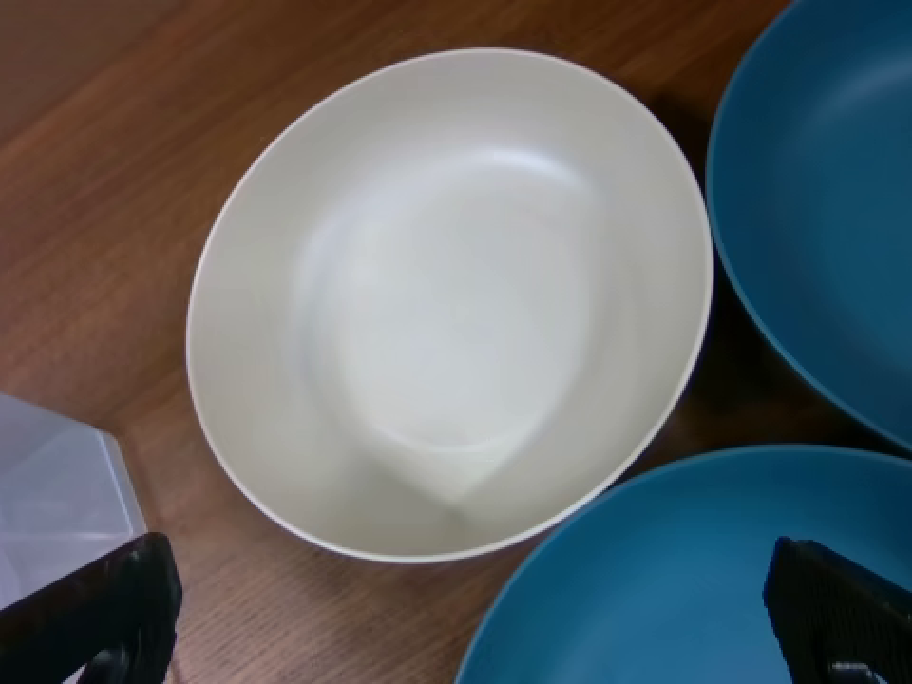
The planar move that aligns the end effector with the dark blue plate at (631, 605) is 0.048 m right and 0.095 m down.
The dark blue plate at (631, 605) lies at roughly 0.206 m from the camera.
